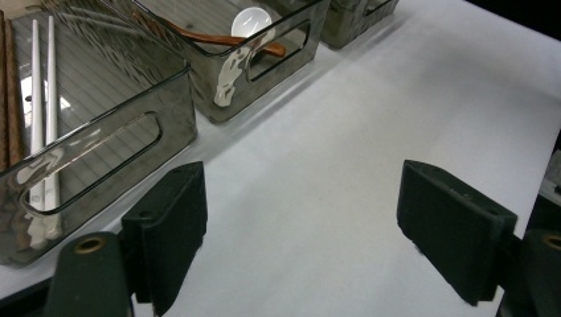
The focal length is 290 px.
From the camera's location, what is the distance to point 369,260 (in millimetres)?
210

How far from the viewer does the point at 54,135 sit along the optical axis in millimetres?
222

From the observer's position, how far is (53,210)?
0.167 meters

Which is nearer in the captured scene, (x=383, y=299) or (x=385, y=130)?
(x=383, y=299)

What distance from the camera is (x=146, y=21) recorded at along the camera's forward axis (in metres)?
0.219

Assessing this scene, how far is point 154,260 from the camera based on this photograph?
67mm

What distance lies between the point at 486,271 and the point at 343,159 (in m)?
0.191

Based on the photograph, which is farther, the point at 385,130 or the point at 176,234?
the point at 385,130

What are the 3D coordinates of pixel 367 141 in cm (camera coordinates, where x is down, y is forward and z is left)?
(-1.6, 27.2, -8.2)

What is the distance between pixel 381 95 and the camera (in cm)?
31.0

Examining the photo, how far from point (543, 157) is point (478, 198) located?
1.016 feet

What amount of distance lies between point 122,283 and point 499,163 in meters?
0.333

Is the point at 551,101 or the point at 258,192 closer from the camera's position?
the point at 258,192

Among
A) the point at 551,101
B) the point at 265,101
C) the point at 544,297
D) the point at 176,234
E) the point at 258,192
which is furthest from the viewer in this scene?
the point at 551,101

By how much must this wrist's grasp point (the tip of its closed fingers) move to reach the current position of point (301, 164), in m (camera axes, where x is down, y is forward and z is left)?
(-0.003, 0.134, -0.008)

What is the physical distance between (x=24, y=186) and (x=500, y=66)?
49.3cm

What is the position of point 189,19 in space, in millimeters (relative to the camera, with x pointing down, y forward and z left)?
(-164, 333, 105)

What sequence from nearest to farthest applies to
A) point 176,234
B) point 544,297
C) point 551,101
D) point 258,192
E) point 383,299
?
1. point 544,297
2. point 176,234
3. point 383,299
4. point 258,192
5. point 551,101

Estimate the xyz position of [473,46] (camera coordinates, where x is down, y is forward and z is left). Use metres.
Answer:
(-0.154, 0.389, -0.263)

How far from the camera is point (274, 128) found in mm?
265

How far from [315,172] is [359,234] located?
6.1 centimetres

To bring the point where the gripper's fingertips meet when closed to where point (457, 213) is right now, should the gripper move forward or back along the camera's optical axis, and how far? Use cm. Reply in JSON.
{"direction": "back", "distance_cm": 4.0}

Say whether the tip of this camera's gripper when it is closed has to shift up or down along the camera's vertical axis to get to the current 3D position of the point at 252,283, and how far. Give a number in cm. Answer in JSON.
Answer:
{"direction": "down", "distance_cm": 7.6}

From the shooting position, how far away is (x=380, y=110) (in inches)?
11.68

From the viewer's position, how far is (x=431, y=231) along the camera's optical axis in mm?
83

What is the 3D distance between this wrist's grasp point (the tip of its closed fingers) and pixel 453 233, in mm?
54
